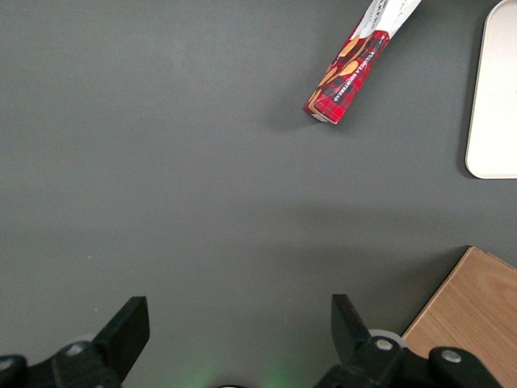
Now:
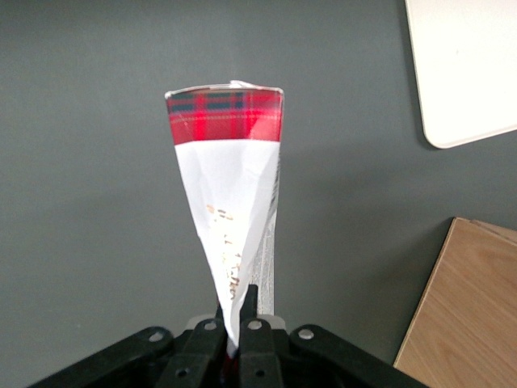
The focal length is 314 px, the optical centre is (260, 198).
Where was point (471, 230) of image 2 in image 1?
[486, 260]
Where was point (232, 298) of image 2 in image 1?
moved
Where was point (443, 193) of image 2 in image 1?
[467, 221]
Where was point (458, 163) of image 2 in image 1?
[488, 196]
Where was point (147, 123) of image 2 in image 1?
[213, 81]
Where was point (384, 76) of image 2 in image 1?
[444, 97]
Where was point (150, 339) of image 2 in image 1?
on the gripper
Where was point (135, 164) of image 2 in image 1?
[190, 117]
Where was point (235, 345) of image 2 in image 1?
moved
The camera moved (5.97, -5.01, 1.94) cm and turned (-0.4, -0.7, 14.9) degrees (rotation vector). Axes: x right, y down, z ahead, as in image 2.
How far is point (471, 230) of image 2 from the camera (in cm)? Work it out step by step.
Same point in image 1: (486, 260)
Lens distortion: small
With the camera's turn undone = (486, 260) rotated by (0.4, 0.7, -14.9) degrees = (500, 197)
Parallax in y = 197 - 230 = -33 px
Pixels from centre = 197 - 198 = -1 px
Depth = (focal length × move down - pixels from centre × move ahead) / parallax = (314 × (-5.01) - (-1) × 1.94) / (-33) = (-1573.14 - (-1.94)) / (-33) = -1571.2 / (-33) = 47.6 cm
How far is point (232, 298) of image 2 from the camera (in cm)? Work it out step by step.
Same point in image 1: it moved, so can't triangulate
Depth by eye ≈ 12.2 cm
